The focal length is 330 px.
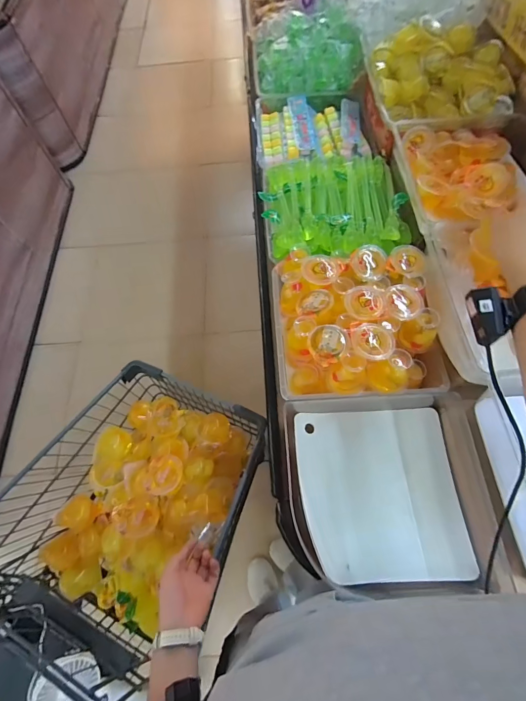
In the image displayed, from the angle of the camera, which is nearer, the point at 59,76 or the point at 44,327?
the point at 44,327

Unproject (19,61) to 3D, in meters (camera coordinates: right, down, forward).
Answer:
(-1.215, -1.444, 1.652)

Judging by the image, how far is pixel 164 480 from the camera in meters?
0.732

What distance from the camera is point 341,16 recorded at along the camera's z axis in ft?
2.946

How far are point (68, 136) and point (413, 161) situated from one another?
2237 millimetres

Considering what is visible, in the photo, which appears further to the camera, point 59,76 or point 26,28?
point 59,76

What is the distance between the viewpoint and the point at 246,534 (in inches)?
48.89

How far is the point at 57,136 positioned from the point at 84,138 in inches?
13.08

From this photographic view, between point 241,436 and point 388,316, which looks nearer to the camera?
point 388,316

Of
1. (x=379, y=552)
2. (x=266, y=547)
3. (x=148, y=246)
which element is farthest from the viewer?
(x=148, y=246)

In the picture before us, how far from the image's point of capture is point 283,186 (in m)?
0.778

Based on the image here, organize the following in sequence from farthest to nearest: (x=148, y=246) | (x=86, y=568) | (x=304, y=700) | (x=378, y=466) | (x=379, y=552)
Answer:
(x=148, y=246) > (x=86, y=568) > (x=378, y=466) > (x=379, y=552) > (x=304, y=700)

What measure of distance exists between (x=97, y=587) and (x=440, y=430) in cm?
86.9

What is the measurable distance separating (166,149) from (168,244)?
0.822m

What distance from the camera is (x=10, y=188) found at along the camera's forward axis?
155.0cm

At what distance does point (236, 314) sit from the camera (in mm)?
1980

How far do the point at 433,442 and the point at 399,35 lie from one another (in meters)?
0.916

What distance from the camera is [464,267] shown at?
1.704 ft

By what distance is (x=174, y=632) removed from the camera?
1.299 feet

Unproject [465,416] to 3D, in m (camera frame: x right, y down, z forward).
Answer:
(0.338, 0.111, 0.551)

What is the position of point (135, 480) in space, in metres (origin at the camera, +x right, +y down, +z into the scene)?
(-0.301, 0.307, 0.781)

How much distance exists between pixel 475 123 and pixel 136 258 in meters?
1.601

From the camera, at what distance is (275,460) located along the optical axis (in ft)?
2.220
